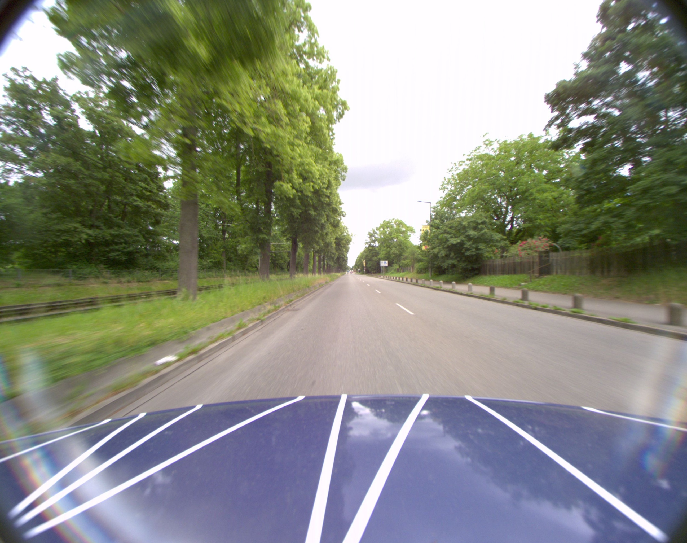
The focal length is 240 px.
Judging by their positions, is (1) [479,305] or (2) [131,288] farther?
(2) [131,288]

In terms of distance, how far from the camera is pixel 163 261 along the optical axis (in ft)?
93.0

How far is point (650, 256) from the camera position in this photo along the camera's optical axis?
10789 millimetres

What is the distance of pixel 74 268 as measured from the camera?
17.3 meters

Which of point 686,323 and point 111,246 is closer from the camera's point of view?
point 686,323

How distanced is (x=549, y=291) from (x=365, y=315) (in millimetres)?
11896

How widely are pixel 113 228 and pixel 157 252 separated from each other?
554 cm

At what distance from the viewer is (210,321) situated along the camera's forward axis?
20.1ft

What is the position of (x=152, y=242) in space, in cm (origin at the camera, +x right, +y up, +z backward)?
(-1967, 326, -2467)

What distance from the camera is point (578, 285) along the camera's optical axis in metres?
12.7

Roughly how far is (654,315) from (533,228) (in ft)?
72.5

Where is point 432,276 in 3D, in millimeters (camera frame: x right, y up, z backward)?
(12179, -319, -33705)

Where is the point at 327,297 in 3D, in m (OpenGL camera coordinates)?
(-1.15, -1.54, -16.25)

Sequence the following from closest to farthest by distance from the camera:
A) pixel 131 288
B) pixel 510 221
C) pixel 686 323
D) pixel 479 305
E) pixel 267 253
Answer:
1. pixel 686 323
2. pixel 479 305
3. pixel 267 253
4. pixel 131 288
5. pixel 510 221

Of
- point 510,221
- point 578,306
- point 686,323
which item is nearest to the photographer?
point 686,323

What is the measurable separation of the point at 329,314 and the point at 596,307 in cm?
1048

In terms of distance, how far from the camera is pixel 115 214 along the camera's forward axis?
19689 millimetres

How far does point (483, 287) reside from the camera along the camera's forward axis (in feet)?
64.4

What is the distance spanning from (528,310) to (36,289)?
85.1ft

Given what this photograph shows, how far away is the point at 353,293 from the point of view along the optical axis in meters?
18.0

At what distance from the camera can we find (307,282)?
20270mm

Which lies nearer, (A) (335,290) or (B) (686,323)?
(B) (686,323)

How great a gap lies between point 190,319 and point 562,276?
19.1 metres
